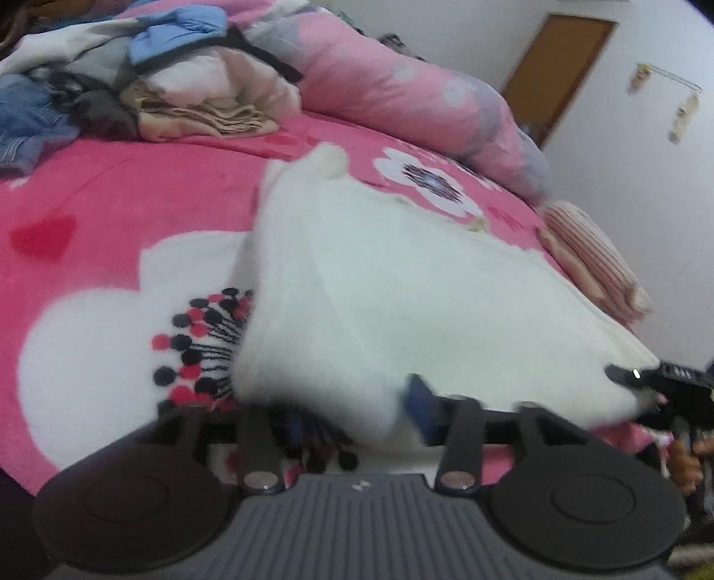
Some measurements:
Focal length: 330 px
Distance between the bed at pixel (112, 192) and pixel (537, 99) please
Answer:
102.4 inches
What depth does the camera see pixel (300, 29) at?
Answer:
17.8 inches
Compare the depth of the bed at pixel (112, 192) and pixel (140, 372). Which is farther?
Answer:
The bed at pixel (112, 192)
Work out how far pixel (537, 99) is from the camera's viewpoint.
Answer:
71.4 inches
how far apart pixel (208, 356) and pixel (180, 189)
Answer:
6.5 inches
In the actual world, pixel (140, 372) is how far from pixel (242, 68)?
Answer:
15.4 inches
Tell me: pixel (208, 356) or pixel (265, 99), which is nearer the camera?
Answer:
Pixel (208, 356)
